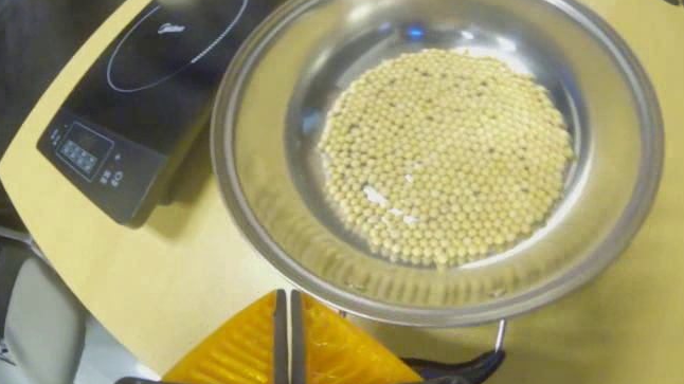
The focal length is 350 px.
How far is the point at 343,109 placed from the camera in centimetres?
26.2

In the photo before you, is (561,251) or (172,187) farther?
(172,187)

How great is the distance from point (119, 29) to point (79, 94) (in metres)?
0.282

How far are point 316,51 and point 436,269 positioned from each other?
0.666 ft

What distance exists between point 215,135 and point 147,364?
0.757ft

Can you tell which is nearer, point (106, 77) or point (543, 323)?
point (543, 323)

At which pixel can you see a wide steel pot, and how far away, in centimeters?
(262, 117), 22.8 centimeters

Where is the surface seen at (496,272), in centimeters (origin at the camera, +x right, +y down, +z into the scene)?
(8.8, 5.3, 17.5)

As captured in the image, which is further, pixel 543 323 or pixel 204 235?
pixel 204 235

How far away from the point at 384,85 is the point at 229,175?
0.148 meters

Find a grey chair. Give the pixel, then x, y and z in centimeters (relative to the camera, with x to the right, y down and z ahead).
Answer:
(34, 308), at (-88.0, 44.0, 64.1)

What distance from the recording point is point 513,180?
0.212 m

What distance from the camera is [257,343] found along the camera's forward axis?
0.319ft

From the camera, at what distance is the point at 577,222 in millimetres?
173

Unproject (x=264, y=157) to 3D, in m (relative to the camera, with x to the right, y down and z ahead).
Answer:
(-0.052, -0.027, 0.224)

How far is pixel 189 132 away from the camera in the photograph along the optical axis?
0.800 ft

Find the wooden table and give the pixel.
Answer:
(675, 212)

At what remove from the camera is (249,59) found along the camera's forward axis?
0.221 metres

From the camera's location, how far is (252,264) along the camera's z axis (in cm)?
24.3

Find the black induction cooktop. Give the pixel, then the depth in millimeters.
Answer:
(156, 70), 280 millimeters

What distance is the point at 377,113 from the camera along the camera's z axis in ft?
0.837
